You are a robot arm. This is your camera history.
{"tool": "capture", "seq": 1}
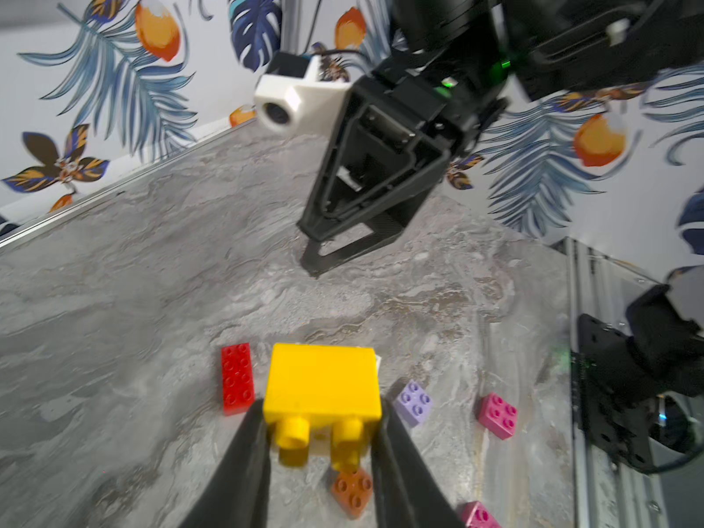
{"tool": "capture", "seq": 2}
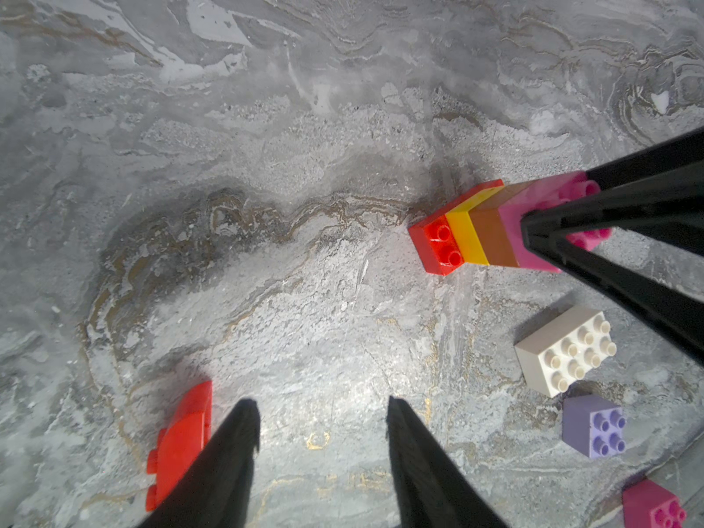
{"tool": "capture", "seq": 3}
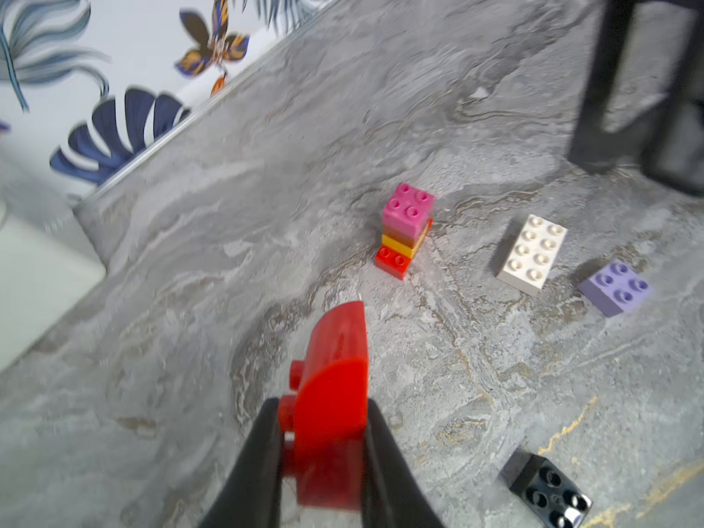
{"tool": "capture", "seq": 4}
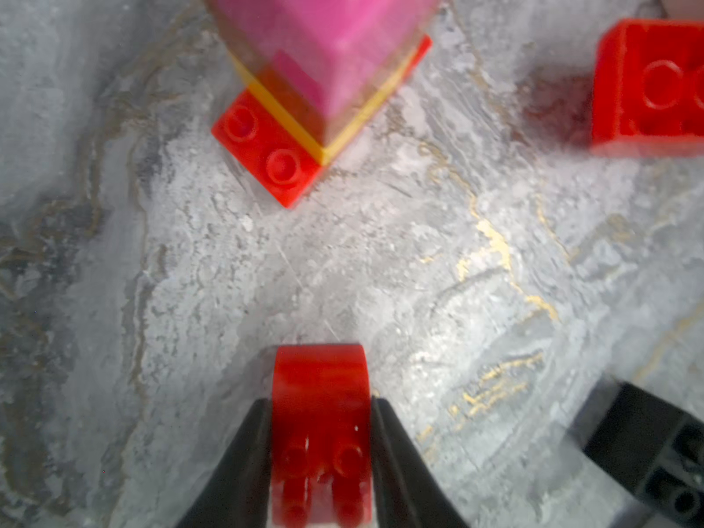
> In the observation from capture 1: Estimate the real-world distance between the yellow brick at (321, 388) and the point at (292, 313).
32 cm
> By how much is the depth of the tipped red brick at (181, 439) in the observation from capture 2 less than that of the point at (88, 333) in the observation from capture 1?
18 cm
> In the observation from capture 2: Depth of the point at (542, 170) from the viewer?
23 cm
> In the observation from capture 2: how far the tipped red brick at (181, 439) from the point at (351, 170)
16 cm
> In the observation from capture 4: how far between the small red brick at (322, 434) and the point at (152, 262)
8 cm
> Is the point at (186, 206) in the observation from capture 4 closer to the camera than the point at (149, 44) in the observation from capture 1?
yes
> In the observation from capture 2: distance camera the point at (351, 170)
18 cm
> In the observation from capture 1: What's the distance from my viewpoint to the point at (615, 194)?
58 cm
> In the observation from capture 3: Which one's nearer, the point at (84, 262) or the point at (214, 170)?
the point at (84, 262)
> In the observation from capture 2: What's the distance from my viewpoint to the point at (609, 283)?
14 cm
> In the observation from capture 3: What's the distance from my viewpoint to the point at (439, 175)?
34 cm
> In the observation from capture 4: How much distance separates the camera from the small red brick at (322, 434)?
9 cm
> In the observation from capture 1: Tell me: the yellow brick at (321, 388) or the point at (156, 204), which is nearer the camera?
the yellow brick at (321, 388)
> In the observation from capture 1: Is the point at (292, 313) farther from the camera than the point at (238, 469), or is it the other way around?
the point at (292, 313)
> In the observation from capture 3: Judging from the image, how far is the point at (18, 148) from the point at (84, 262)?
20 cm
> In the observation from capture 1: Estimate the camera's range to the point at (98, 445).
26 cm
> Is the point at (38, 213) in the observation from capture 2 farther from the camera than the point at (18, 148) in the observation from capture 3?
no
